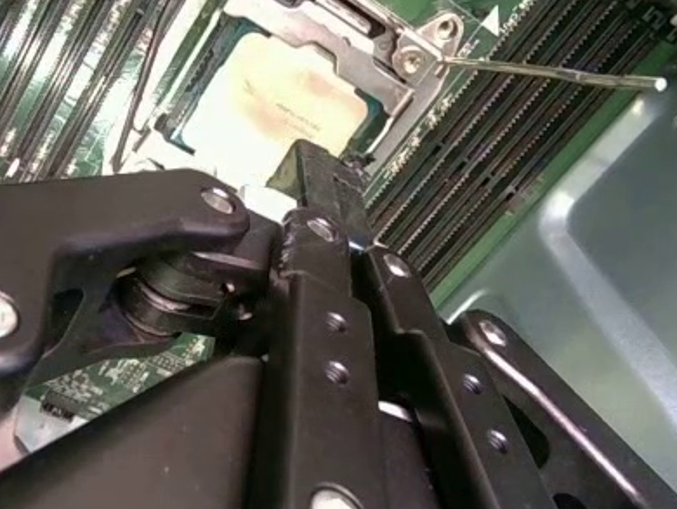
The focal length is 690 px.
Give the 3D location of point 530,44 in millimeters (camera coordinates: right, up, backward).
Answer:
(54, 59, -198)

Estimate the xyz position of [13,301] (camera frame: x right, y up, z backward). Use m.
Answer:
(-0.034, -0.005, -0.069)

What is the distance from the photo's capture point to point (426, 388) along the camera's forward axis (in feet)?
0.31

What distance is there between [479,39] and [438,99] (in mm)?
21

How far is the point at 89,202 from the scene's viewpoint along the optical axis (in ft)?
0.30

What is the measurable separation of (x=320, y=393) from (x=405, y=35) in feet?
0.44

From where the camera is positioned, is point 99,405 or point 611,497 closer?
point 611,497

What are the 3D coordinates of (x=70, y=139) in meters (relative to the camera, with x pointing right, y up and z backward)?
(-0.079, 0.034, -0.194)

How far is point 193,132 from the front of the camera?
19.2 centimetres

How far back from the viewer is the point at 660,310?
18.3cm

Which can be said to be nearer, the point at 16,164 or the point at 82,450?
the point at 82,450

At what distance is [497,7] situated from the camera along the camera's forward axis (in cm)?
19.3

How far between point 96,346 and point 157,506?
0.05m

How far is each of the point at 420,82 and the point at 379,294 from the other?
0.10m

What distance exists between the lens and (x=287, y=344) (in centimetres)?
8.6

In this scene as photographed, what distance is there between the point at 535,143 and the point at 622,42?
0.04 metres

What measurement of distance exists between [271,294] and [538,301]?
0.427 feet

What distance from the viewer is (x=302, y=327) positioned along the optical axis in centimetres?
8.9

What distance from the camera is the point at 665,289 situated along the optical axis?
18.5cm

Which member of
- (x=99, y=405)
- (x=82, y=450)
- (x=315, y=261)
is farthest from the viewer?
(x=99, y=405)

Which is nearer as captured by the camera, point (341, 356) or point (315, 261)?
point (341, 356)

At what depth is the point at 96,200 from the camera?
0.09 meters

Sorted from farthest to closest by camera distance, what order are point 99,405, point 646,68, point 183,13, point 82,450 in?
point 99,405 → point 646,68 → point 183,13 → point 82,450
